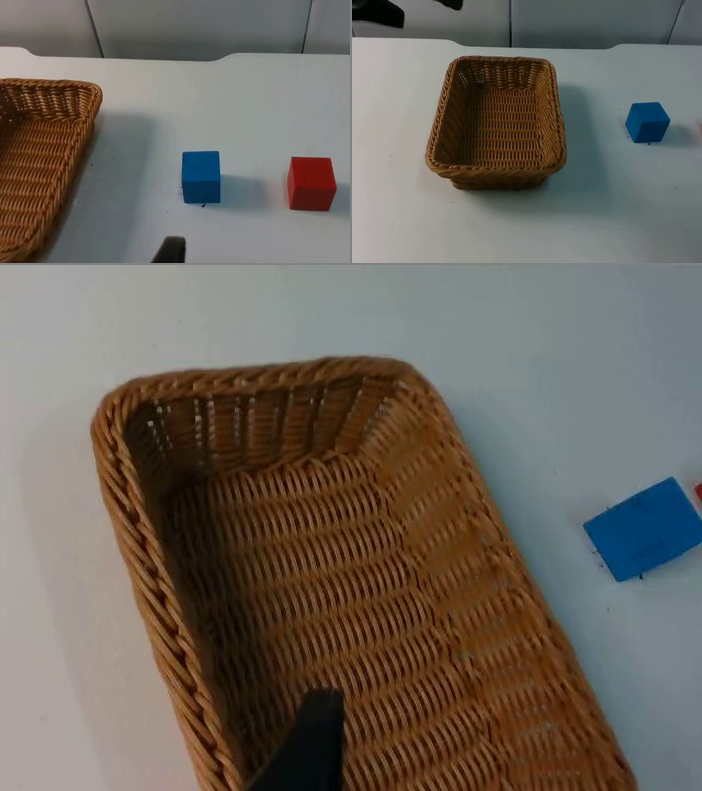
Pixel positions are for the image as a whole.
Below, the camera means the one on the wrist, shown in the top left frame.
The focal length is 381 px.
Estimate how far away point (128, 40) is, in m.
0.766
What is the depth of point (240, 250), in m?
0.462
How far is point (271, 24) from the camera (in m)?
0.708
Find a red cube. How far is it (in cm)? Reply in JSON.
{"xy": [311, 182], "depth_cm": 46.3}
